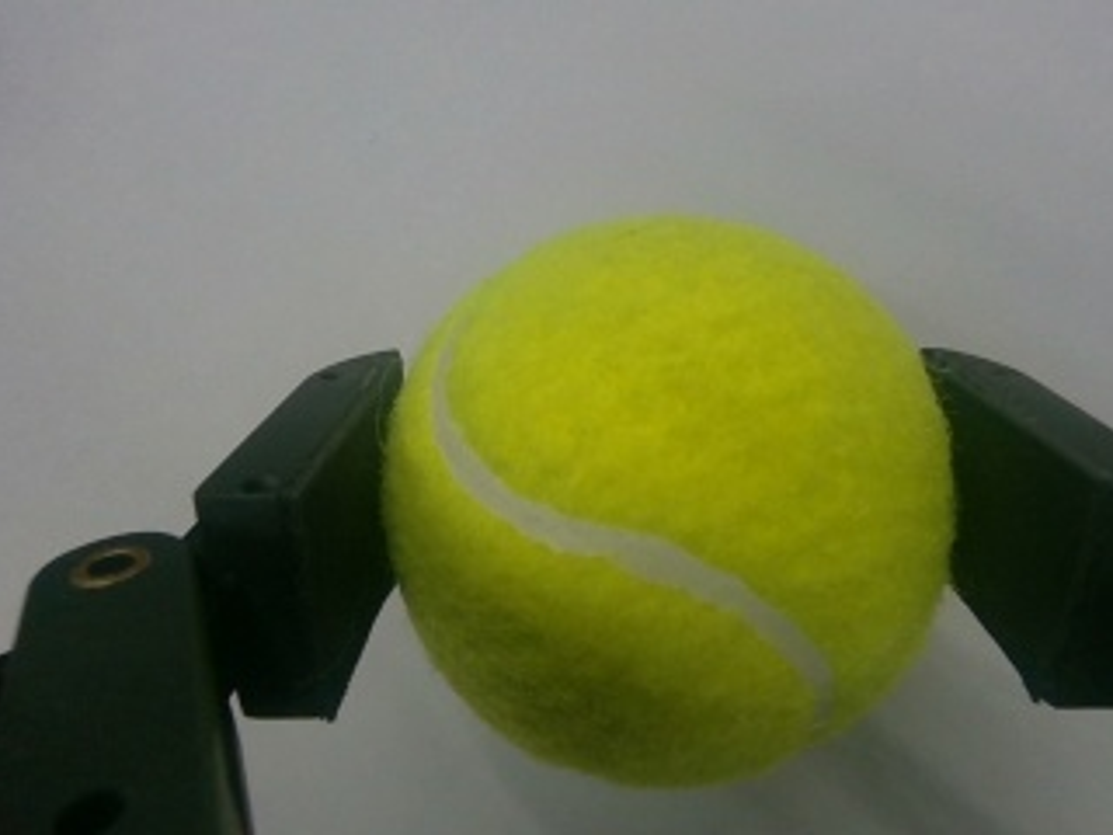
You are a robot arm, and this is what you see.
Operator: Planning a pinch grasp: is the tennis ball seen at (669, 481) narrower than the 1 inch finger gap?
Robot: nope
